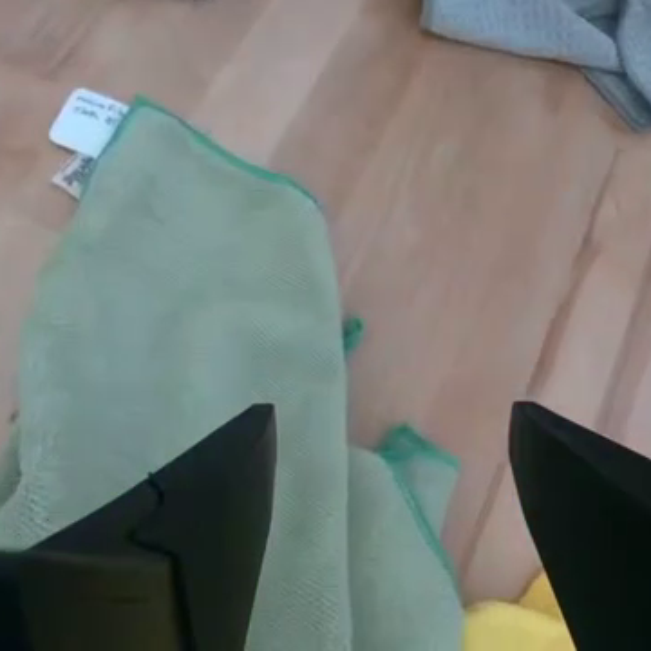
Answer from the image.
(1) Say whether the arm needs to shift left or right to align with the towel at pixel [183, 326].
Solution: Left.
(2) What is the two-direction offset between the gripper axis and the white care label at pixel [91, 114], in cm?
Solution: Left 13.6 centimeters and up 5.7 centimeters.
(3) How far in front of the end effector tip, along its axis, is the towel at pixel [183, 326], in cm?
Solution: 14.6 centimeters.
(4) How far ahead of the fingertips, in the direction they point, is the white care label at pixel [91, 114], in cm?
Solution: 21.2 centimeters.
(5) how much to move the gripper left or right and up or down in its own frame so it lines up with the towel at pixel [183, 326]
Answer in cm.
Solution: Left 8.1 centimeters and down 3.1 centimeters.
